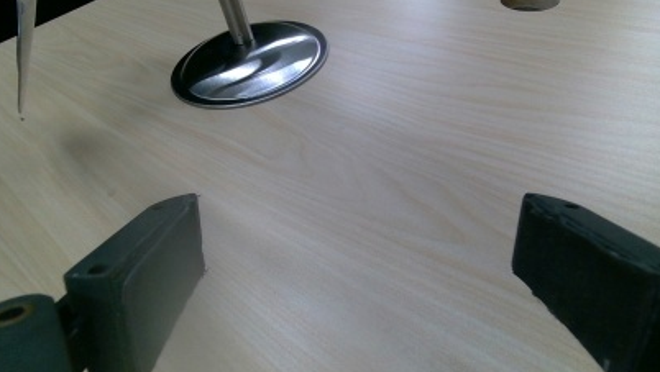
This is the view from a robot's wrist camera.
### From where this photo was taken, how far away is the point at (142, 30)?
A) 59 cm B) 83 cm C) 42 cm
C) 42 cm

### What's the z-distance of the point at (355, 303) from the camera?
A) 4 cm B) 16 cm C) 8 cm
B) 16 cm

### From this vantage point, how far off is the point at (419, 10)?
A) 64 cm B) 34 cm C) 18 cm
B) 34 cm

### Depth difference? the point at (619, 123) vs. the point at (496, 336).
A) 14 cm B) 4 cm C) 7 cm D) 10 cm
C) 7 cm

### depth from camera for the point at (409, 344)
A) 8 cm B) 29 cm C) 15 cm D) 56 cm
C) 15 cm

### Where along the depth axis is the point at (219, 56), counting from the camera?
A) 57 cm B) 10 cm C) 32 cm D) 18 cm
C) 32 cm

